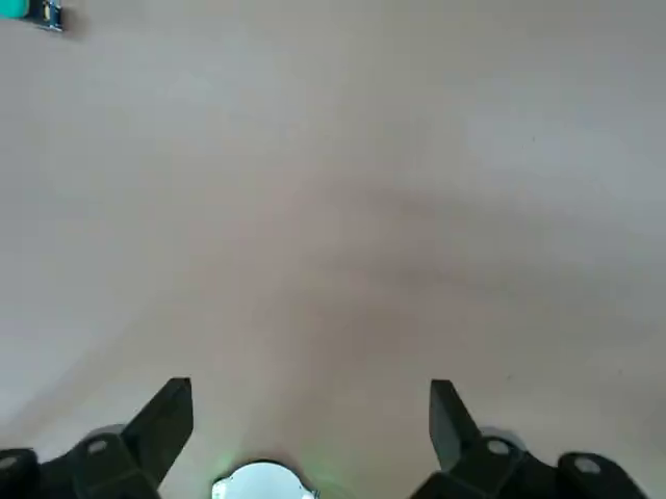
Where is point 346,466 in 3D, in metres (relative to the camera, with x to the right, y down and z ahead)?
(0.021, 0.391, 0.743)

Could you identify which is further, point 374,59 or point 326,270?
point 326,270

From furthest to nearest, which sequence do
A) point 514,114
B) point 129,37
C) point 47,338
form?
point 47,338, point 514,114, point 129,37

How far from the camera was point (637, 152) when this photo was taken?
0.60 m

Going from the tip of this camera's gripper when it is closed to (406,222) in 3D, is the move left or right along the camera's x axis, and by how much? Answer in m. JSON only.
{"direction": "right", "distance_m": 0.117}

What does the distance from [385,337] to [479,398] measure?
21.2 cm

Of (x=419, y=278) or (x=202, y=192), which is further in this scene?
(x=419, y=278)

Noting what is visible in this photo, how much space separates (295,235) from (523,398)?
0.50 metres

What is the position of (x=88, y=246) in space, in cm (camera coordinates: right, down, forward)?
(-37.3, -1.3, 60.9)

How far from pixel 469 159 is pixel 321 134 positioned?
0.22 meters

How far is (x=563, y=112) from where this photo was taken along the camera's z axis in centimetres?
57.8

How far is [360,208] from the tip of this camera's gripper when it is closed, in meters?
0.47

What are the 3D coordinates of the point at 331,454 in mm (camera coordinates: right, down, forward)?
(-6, 365, 734)

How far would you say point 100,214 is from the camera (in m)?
0.60

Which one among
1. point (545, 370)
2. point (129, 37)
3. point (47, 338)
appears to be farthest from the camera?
point (545, 370)

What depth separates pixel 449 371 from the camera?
27.31 inches

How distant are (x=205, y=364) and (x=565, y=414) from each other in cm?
64.7

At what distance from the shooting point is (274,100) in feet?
1.84

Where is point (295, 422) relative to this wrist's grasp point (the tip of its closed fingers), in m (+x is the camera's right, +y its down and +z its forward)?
(-0.062, 0.245, 0.555)

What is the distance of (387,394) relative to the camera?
70.1 centimetres

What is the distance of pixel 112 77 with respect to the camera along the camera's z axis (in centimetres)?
54.4

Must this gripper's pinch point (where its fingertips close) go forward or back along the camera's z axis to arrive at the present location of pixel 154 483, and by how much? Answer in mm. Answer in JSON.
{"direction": "back", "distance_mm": 48}

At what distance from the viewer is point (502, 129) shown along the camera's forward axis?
1.909 feet

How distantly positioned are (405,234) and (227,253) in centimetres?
27.5

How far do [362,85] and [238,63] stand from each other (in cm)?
17.1

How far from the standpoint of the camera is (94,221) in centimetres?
59.9

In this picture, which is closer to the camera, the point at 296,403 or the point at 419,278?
the point at 419,278
